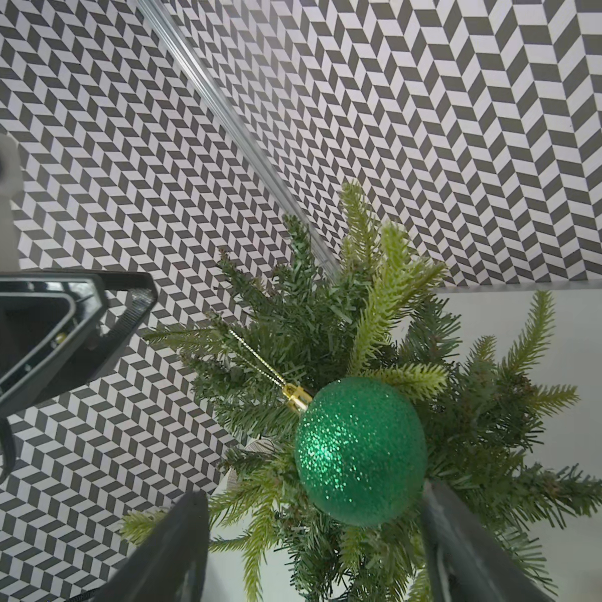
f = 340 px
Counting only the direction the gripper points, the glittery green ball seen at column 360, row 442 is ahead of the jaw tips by 3.5 cm.
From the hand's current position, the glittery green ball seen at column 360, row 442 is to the right.
